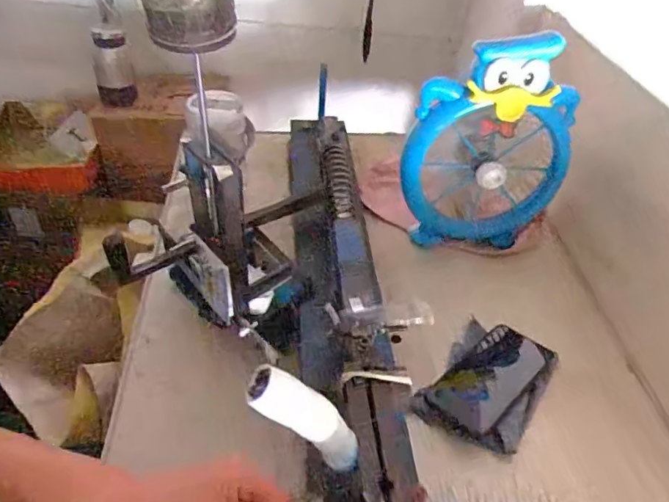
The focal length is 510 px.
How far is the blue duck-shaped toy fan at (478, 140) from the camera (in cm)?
69.7
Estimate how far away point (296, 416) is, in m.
0.307
